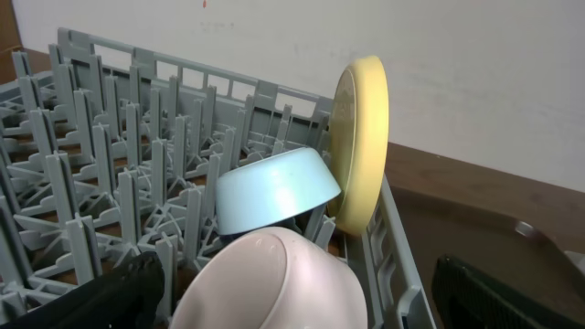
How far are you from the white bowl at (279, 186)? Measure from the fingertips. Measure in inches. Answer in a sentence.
Measured at the fingertips, my distance to the white bowl at (279, 186) is 5.4 inches.

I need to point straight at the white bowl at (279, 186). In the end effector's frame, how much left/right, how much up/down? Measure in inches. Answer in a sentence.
In gripper coordinates, pointing the fingers straight at the white bowl at (279, 186) calls for a shift of 0.5 inches to the left and 1.8 inches down.

